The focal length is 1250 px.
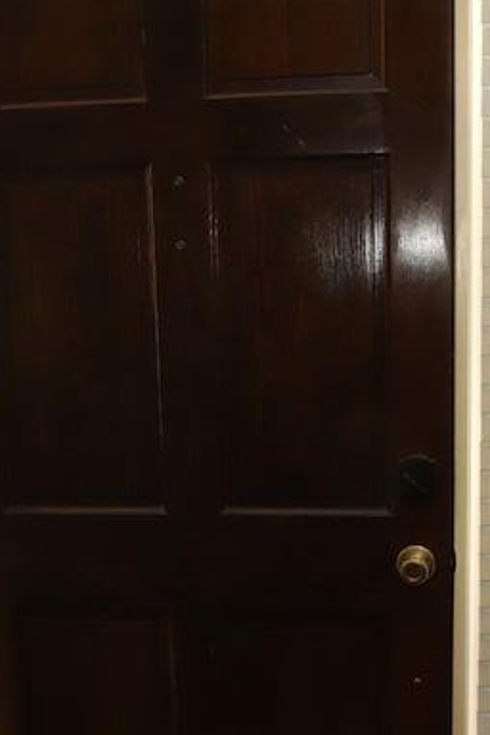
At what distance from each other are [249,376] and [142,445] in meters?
0.26

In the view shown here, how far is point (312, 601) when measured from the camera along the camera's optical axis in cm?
242

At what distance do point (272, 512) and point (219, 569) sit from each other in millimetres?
161

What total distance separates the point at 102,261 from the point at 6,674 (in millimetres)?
866

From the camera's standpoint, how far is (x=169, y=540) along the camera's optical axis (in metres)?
2.48

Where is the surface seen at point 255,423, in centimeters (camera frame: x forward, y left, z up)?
(244, -2, -11)

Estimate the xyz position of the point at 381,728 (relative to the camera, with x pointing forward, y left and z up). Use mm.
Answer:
(2415, -272, -715)

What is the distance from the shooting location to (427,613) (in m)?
2.37

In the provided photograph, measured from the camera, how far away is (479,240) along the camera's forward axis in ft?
7.70

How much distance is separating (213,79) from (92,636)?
1.11 metres

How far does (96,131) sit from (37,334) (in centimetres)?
40

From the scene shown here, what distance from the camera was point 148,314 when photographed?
248cm

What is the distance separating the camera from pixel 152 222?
2.47 metres

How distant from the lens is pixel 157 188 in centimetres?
246

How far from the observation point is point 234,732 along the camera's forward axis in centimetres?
248

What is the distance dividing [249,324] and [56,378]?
1.33 feet

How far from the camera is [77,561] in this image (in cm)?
252

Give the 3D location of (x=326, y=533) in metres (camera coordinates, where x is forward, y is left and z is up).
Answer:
(2.41, -0.16, -0.32)
